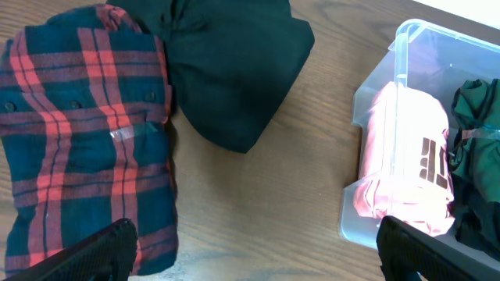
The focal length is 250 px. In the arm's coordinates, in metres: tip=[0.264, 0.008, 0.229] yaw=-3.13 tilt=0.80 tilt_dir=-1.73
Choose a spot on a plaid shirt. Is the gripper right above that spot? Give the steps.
Plaid shirt: pixel (86, 88)
Spot straight below the gripper: (217, 229)
Offset right in the picture ≈ -0.150 m
Offset up in the picture ≈ 0.140 m
Picture right, in the arm's axes = (cos(yaw), sin(yaw)) = (cos(-3.13), sin(-3.13)) = (-1.000, -0.012)
Picture up, in the arm's axes = (-sin(yaw), cos(yaw)) = (0.012, -1.000)
Move = offset right × picture right + offset up × picture up = -0.150 × (-1.000, -0.012) + 0.140 × (0.012, -1.000) = (0.152, -0.138) m
Goal = tip + move = (0.264, 0.008) + (0.152, -0.138) = (0.416, -0.130) m
Distance to move = √(0.152² + (-0.138)²) = 0.205 m
Lined up (within 0.02 m)? 0.205 ≥ 0.02, so no
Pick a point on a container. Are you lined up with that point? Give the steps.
Container: pixel (436, 58)
Spot straight below the gripper: (217, 229)
Offset right in the picture ≈ 0.257 m
Offset up in the picture ≈ 0.206 m
Picture right, in the arm's axes = (cos(yaw), sin(yaw)) = (cos(-3.13), sin(-3.13)) = (-1.000, -0.012)
Picture up, in the arm's axes = (-sin(yaw), cos(yaw)) = (0.012, -1.000)
Move = offset right × picture right + offset up × picture up = 0.257 × (-1.000, -0.012) + 0.206 × (0.012, -1.000) = (-0.255, -0.209) m
Goal = tip + move = (0.264, 0.008) + (-0.255, -0.209) = (0.009, -0.201) m
Distance to move = √((-0.255)² + (-0.209)²) = 0.330 m
Lined up (within 0.02 m)? 0.330 ≥ 0.02, so no
